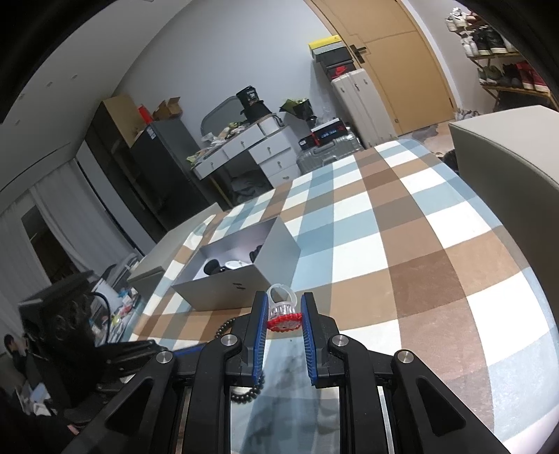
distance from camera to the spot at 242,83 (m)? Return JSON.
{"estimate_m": 1.70}

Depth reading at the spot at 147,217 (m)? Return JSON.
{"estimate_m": 2.46}

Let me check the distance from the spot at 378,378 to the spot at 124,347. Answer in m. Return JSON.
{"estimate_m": 0.23}

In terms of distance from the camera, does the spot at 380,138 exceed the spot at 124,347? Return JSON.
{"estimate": true}

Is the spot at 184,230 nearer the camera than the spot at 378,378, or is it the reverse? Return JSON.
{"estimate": "spot at 378,378"}

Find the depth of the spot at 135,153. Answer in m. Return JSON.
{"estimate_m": 1.82}

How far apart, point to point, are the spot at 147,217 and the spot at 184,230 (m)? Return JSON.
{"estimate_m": 2.28}

